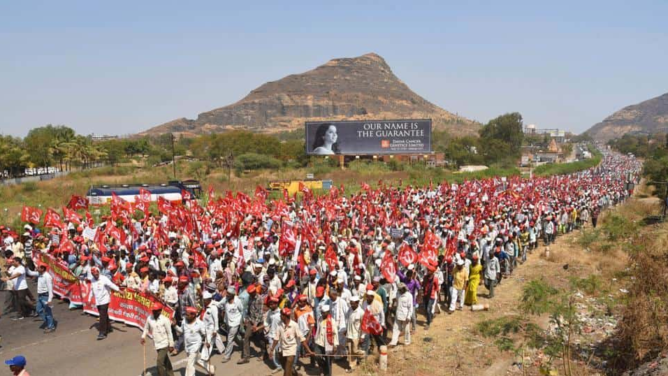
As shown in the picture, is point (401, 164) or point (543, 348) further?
point (401, 164)

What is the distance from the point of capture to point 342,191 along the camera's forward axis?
31219mm

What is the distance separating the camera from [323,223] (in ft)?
57.2

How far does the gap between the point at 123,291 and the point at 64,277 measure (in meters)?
3.03

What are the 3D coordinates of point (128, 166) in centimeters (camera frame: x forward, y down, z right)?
(5997, -276, -2659)

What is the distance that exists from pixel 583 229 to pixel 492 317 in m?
14.4

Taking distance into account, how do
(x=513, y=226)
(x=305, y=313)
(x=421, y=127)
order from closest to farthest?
1. (x=305, y=313)
2. (x=513, y=226)
3. (x=421, y=127)

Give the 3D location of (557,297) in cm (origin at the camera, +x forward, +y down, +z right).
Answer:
(1182, 278, 569)

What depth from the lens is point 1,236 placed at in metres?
15.0

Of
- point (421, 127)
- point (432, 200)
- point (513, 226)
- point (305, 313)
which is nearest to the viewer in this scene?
point (305, 313)

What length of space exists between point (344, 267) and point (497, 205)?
12364 mm

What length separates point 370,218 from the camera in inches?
653

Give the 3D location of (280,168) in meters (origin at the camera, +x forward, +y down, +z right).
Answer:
(59.72, -2.56, -6.87)

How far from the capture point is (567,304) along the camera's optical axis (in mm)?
10531

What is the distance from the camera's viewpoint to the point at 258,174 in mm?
56719

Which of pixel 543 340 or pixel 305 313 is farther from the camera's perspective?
pixel 543 340

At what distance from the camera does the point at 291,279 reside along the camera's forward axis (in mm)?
9000

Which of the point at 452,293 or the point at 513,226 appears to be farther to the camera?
the point at 513,226

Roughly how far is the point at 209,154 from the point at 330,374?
208 ft

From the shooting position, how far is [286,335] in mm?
6723

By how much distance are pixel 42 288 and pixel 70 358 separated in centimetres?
184

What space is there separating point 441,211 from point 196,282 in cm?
1183

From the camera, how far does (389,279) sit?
8.80 m
